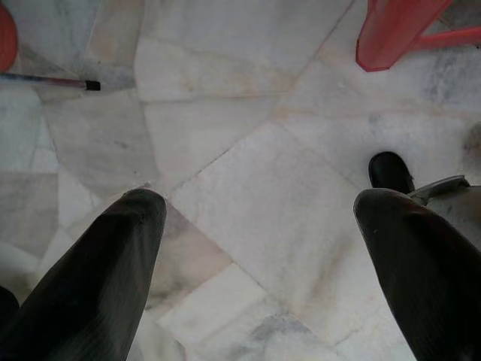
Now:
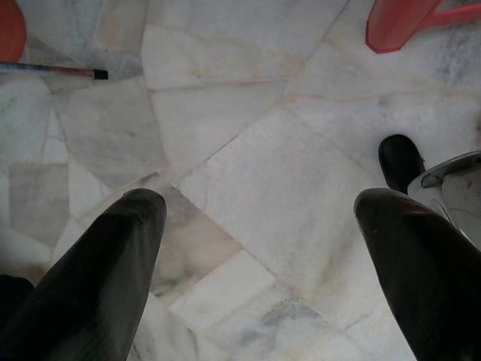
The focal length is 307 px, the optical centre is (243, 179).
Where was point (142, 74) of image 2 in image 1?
[134, 86]
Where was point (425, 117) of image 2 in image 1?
[414, 135]
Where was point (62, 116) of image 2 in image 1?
[52, 126]
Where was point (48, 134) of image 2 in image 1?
[38, 143]
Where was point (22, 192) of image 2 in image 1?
[10, 202]
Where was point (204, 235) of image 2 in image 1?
[194, 248]
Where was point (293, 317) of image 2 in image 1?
[283, 332]
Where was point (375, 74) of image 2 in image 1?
[365, 91]
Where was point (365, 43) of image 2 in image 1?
[355, 61]
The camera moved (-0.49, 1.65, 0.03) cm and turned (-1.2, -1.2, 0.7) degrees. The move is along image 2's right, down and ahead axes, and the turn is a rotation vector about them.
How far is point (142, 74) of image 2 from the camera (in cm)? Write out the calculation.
Match in image 1: (134, 86)
Lens distortion: small
Without the rotation = (134, 86) rotated by (1.2, 1.2, -0.7) degrees = (139, 81)
Parallax in y = 81 - 74 = 7 px, too small to triangulate
Depth by eye ~ 74.8 cm
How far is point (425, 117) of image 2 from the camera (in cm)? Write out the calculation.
Match in image 1: (414, 135)
Lens distortion: small
Without the rotation = (414, 135) rotated by (1.2, 1.2, -0.7) degrees = (423, 126)
Parallax in y = 126 - 117 = 9 px, too small to triangulate
Depth by eye ~ 58.7 cm
